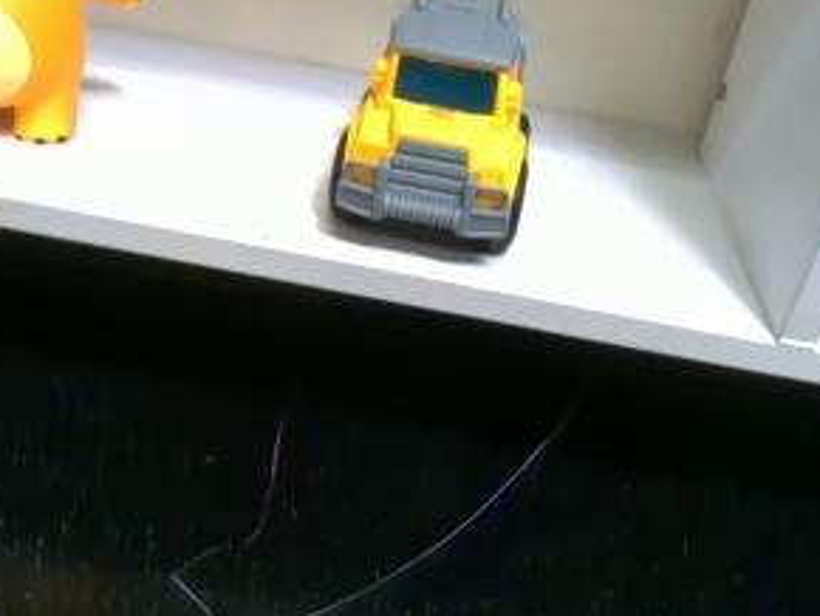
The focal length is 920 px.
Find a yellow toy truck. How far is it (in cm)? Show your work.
Location: (431, 156)
Opposite edges: (366, 93), (527, 127)
Span in pixels = sqrt((527 - 366)^2 + (127 - 93)^2) = 165 px
Real span ≈ 5.2 cm
Depth = focal length * real span / span in pixels = 920 * 5.2 / 165 = 29.0 cm
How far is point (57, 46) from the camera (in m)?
0.315
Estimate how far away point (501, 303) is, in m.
0.297
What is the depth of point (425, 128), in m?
0.283
